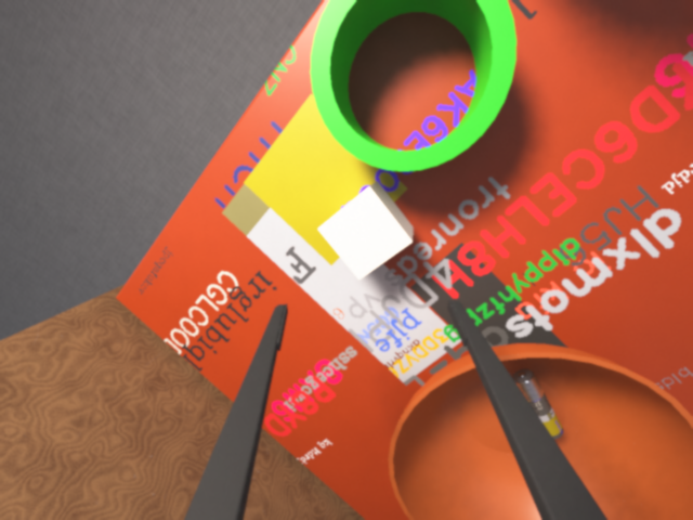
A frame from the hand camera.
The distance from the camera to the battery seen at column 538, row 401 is 23 cm.
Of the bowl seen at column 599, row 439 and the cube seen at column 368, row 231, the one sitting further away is the bowl.
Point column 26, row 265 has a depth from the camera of 128 cm.
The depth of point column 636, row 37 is 18 cm.
